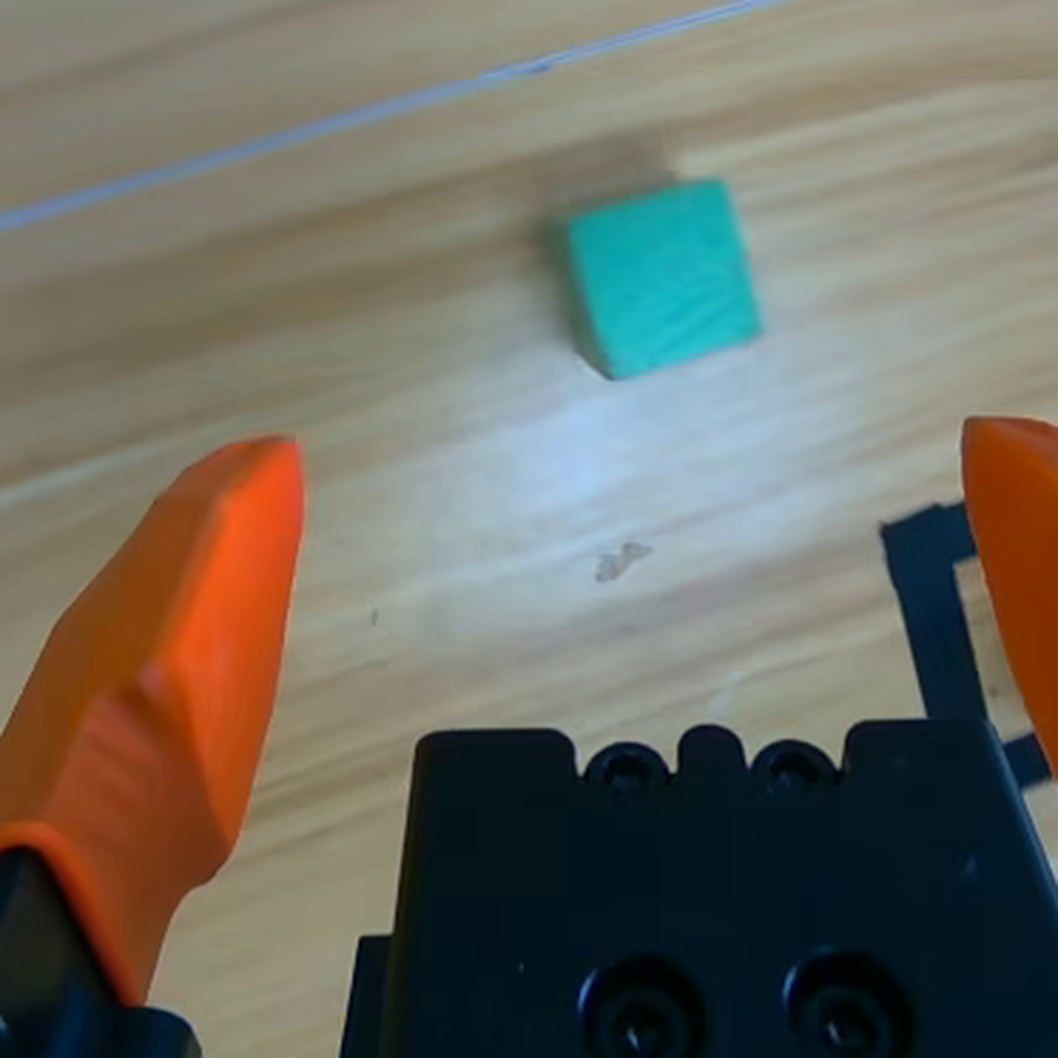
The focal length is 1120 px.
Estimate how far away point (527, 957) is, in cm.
6.6
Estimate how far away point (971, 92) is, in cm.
31.6
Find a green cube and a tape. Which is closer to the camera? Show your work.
Green cube: pixel (664, 277), depth ≈ 27.0 cm
Tape: pixel (931, 567), depth ≈ 33.9 cm
Comparison: 27.0 < 33.9
Answer: green cube
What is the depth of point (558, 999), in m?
0.06
